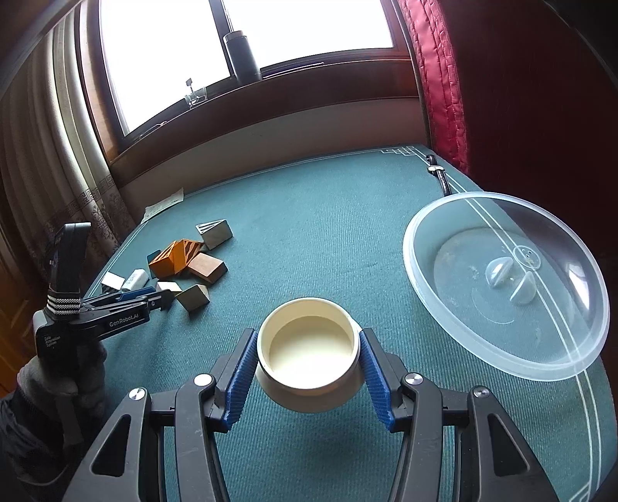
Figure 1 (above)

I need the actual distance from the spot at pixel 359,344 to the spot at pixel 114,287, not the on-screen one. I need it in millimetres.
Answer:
424
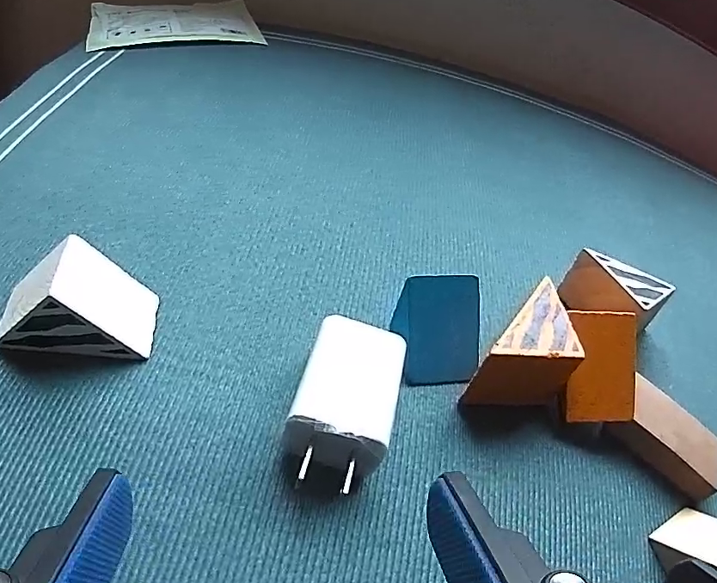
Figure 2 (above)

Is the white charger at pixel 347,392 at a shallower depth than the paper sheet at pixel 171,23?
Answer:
yep
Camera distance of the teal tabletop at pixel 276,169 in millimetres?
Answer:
268
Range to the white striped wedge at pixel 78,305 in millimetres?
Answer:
148
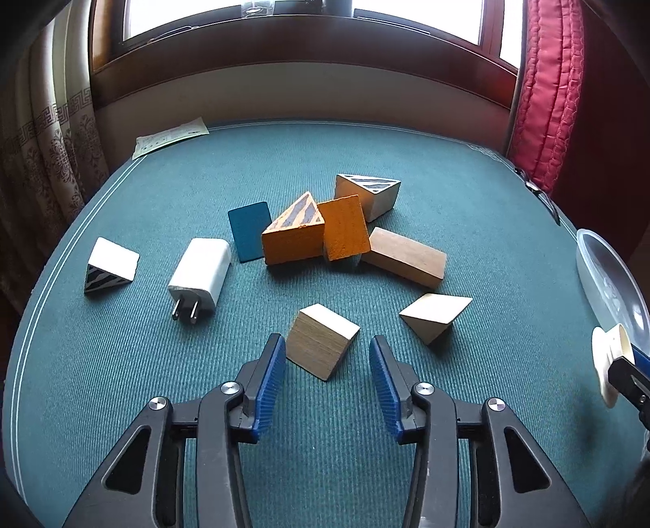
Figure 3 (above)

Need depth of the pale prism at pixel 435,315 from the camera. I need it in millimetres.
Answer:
133
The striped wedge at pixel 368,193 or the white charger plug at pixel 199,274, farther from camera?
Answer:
striped wedge
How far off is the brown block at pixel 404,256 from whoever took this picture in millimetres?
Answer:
167
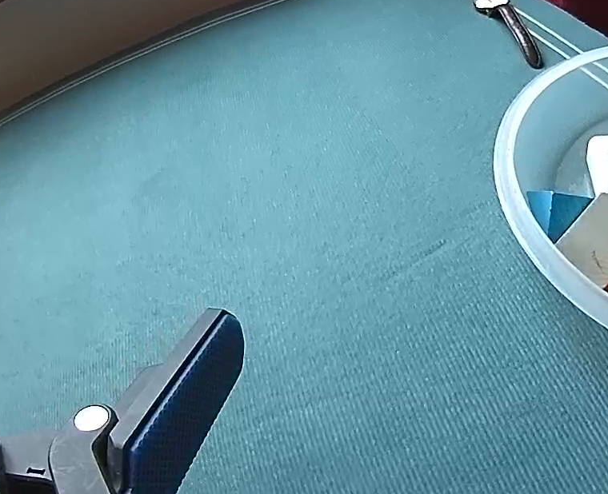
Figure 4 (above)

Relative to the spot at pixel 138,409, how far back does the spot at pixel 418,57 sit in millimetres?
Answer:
267
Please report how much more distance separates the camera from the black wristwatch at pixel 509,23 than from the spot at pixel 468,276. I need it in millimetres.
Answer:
103
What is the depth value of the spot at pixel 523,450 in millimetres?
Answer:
163
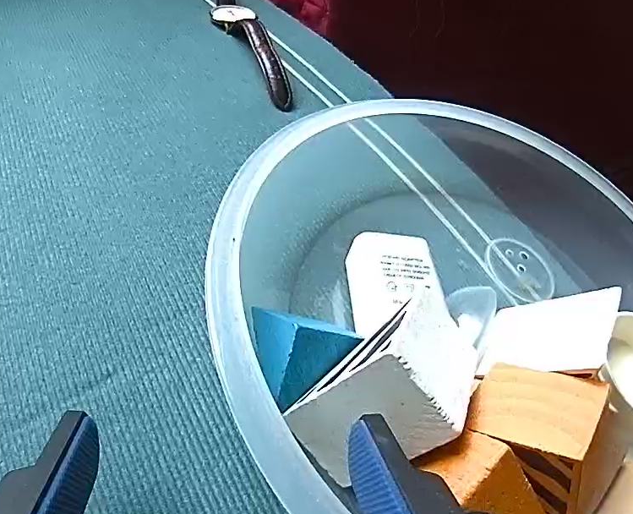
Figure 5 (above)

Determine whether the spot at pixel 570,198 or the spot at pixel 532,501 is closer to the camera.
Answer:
spot at pixel 532,501
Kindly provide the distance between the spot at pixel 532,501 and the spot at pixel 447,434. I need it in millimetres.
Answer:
36
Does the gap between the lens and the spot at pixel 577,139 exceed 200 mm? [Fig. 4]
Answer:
yep
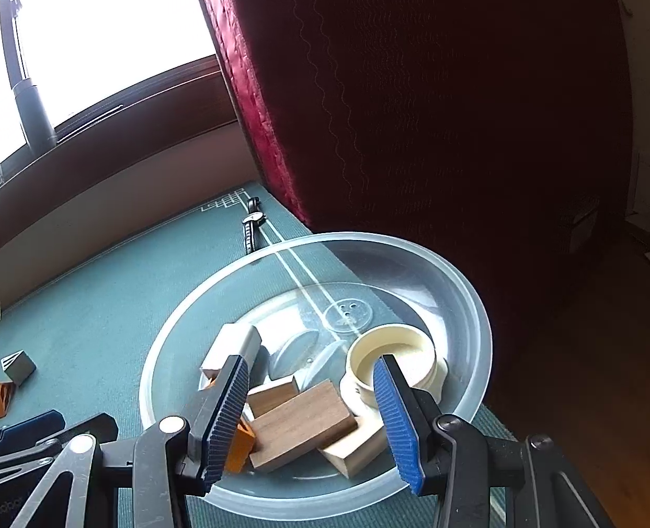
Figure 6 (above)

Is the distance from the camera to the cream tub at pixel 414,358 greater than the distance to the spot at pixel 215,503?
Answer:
yep
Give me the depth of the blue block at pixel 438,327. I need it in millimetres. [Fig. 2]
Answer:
190
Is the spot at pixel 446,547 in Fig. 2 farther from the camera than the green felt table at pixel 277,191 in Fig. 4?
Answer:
nope
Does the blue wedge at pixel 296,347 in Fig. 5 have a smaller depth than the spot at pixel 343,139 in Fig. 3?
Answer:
yep
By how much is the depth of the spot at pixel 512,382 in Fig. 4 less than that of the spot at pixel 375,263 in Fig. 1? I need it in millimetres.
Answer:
49
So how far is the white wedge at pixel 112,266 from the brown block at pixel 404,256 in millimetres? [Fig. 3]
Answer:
219
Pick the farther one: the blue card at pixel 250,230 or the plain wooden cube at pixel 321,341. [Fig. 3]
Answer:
blue card
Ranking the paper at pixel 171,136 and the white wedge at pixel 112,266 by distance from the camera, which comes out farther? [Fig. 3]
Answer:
paper
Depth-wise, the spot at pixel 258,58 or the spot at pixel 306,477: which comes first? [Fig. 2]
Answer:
spot at pixel 306,477
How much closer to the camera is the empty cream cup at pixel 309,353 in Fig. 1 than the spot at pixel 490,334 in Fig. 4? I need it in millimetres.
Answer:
81
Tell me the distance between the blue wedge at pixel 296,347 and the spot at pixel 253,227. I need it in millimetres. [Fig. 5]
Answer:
44
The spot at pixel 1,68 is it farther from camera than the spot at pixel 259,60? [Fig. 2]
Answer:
yep
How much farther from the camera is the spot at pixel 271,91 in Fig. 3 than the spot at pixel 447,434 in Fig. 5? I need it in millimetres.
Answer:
262
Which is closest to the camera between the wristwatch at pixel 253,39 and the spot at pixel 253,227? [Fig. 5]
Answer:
spot at pixel 253,227
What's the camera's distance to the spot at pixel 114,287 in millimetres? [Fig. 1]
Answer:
314
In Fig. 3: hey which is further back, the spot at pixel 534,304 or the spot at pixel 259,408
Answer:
spot at pixel 534,304
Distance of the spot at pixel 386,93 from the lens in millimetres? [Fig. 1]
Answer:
441
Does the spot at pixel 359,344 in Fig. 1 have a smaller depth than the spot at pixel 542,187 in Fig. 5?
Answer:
yep
